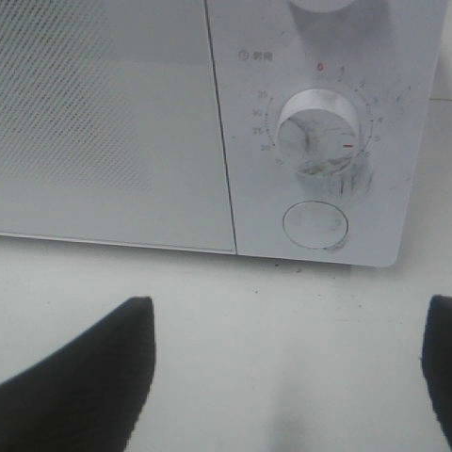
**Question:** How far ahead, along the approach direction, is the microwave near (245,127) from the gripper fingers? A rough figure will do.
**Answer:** 12 cm.

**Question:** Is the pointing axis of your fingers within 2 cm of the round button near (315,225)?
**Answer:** No.

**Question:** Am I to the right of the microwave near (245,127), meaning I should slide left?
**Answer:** Yes.

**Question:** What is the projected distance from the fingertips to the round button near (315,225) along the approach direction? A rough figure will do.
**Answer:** 13 cm.

